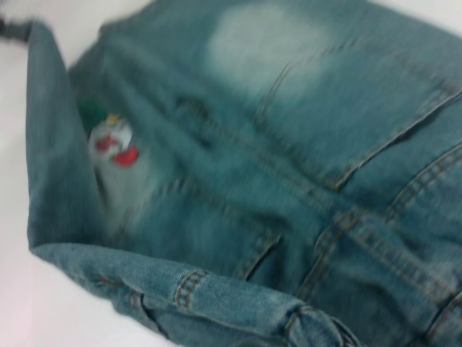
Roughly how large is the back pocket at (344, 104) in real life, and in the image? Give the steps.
Real size ≈ 12.3 cm
Opposite edges: (292, 158), (396, 52)
Apparent size = √((396 - 292)² + (158 - 52)²) = 148 px
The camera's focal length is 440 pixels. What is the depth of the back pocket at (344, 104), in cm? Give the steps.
Depth = focal length × real size / apparent size = 440 × 12.3 / 148 = 36.6 cm
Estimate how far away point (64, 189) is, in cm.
35.9
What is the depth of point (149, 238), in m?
0.339
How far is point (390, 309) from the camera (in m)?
0.242
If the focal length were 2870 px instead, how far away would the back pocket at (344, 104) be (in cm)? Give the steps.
Depth = focal length × real size / apparent size = 2870 × 12.3 / 148 = 238.5 cm
